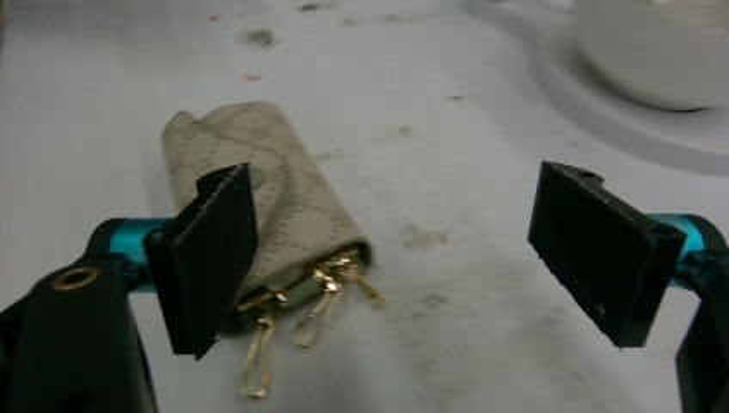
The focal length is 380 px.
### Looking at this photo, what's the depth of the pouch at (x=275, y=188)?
13.9 cm.

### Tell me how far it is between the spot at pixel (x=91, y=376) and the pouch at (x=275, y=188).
9.6 cm.

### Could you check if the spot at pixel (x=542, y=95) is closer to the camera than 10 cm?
No.

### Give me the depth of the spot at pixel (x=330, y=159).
19.9 cm.

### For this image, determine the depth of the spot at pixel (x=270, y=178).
14.2 cm.

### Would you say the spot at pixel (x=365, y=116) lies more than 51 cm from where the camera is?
No.

